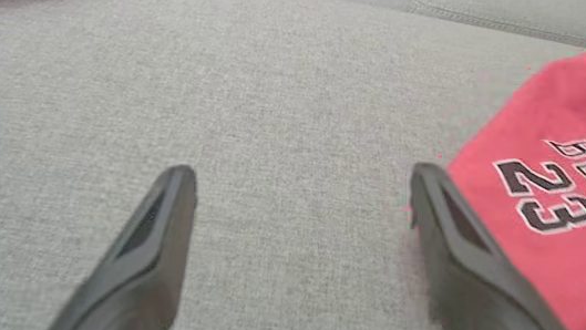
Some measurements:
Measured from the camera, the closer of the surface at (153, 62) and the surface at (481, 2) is the surface at (153, 62).
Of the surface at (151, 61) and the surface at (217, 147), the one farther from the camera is the surface at (151, 61).
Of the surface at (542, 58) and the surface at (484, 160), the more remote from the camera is the surface at (542, 58).
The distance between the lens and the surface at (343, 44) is 14.1 inches.
